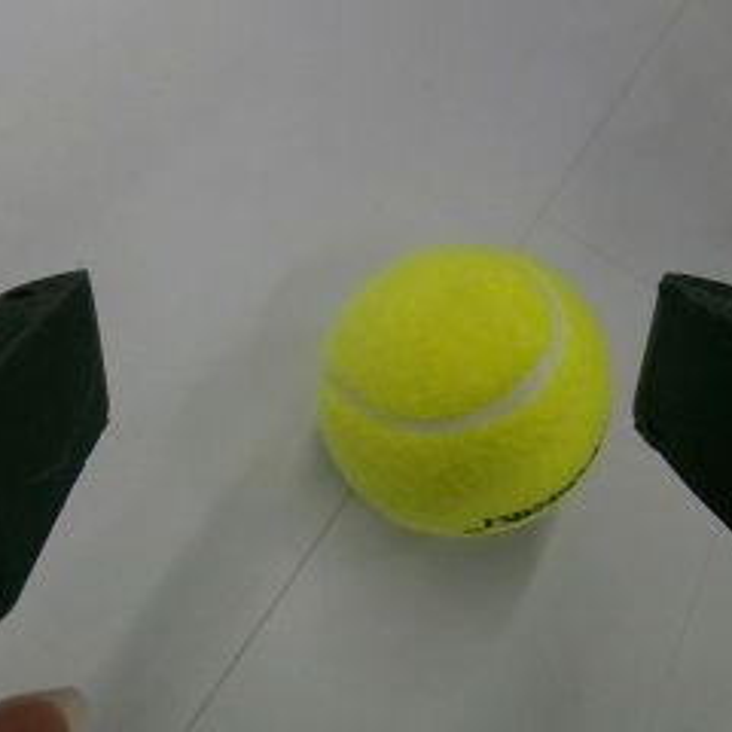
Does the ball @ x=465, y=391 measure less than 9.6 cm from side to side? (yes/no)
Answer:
Yes.
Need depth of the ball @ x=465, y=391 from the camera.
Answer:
12.5 cm.
